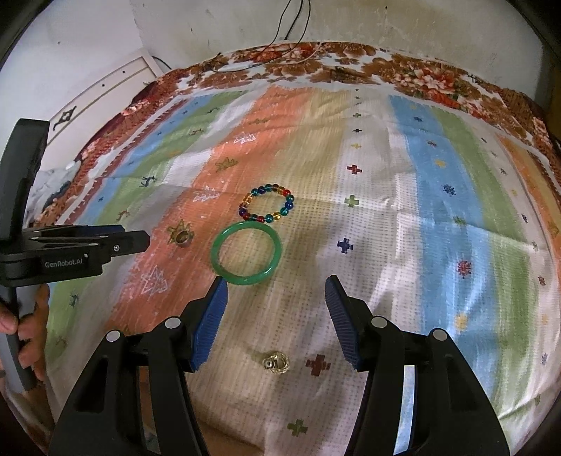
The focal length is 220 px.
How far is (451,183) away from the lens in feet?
0.752

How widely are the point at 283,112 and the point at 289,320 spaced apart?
15.11 inches

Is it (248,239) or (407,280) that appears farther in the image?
(248,239)

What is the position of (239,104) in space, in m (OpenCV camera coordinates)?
(-0.096, -0.300, 0.448)

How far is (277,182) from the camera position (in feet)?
0.886

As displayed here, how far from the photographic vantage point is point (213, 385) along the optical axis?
0.467ft

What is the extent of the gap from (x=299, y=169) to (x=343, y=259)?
141 mm

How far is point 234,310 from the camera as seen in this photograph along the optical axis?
18.4 centimetres

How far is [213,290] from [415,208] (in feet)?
0.750

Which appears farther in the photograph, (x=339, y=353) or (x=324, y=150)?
(x=324, y=150)

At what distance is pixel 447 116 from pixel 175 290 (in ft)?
2.107

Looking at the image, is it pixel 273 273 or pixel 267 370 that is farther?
pixel 273 273

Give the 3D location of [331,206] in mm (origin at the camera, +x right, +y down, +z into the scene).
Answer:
(57, -26, 235)

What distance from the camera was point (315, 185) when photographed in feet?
0.841

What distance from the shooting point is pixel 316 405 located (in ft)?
0.406

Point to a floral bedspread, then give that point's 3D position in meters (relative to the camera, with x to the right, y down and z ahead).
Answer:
[403,67], at (0.422, -0.556, 0.485)

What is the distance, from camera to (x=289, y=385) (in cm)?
13.9

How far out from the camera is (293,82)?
51.1 centimetres
